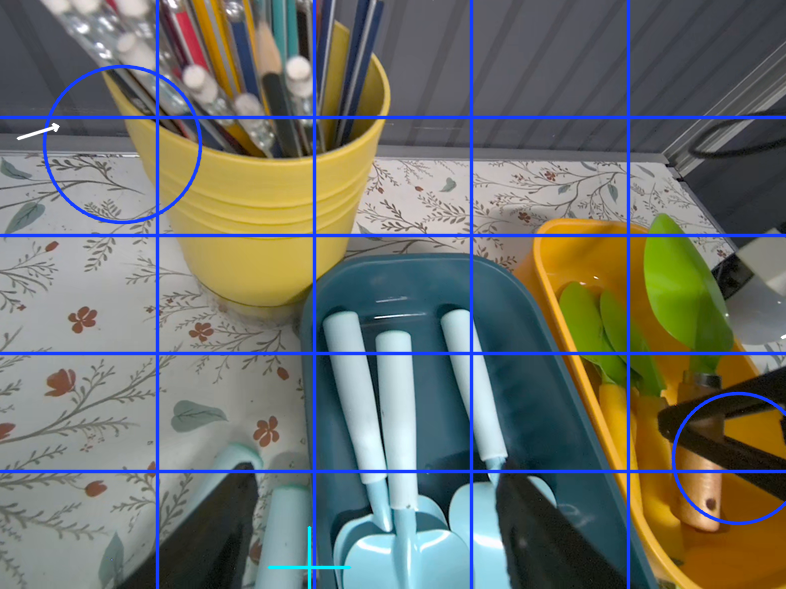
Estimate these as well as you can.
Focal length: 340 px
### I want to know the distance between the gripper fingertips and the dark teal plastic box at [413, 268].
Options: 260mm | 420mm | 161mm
161mm

